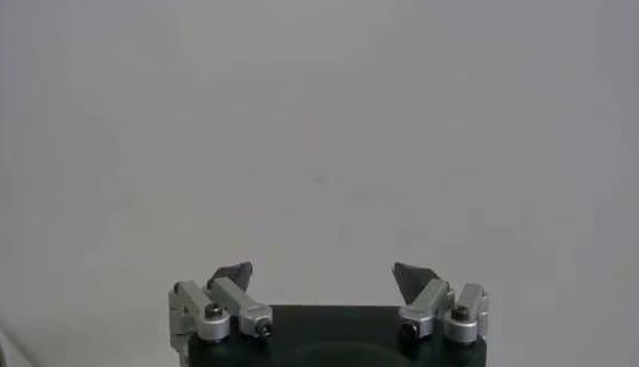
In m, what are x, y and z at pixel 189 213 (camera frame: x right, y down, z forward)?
(-0.154, 0.035, 0.433)

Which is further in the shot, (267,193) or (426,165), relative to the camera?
(267,193)

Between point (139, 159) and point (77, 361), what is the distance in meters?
0.316

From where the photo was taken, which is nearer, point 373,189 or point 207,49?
point 373,189

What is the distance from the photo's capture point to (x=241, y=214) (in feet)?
1.327

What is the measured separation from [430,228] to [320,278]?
0.118 meters

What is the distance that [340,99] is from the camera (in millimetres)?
357

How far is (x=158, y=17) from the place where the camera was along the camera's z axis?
1.478 feet

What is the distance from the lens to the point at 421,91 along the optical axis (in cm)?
32.9

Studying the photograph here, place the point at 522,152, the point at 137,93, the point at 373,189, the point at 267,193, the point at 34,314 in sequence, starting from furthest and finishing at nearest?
the point at 34,314 → the point at 137,93 → the point at 267,193 → the point at 373,189 → the point at 522,152

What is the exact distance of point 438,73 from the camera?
325mm

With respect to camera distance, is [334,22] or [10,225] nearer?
[334,22]

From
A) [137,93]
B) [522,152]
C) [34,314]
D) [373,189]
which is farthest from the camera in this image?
[34,314]

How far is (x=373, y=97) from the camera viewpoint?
345mm

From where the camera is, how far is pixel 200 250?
0.428m

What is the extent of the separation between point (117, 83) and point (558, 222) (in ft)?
1.695

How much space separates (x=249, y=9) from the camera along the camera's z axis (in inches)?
15.67

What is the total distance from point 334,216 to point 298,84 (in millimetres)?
137

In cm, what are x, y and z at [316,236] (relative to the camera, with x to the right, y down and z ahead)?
(-0.3, 5.3, 36.9)

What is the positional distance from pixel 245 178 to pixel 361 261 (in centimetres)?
15.2

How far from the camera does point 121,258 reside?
0.482 metres

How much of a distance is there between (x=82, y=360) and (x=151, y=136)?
34.3 cm

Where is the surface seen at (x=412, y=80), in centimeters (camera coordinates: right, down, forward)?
(8.2, -9.2, 33.3)
